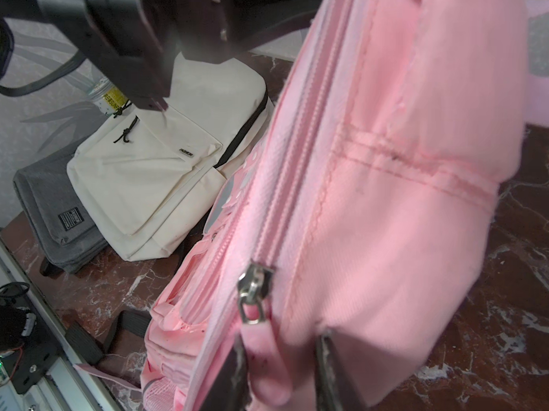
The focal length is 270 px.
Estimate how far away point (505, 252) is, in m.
0.36
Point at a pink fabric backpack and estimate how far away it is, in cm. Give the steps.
Pixel: (356, 214)
Edges: (276, 110), (480, 268)
Span in the image = √((480 - 276)² + (268 - 110)²) = 258 px
Physical span ≈ 8.6 cm
Distance = focal length · physical span / span in the image = 270 · 8.6 / 258 = 9.0 cm
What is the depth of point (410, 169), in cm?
8.1
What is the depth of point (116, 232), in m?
0.45
